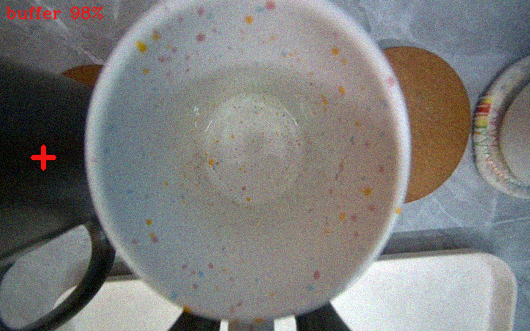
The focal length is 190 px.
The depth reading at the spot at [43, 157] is 65 mm.
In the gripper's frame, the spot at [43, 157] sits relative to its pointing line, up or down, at 60 mm up.
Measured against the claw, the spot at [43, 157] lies left.
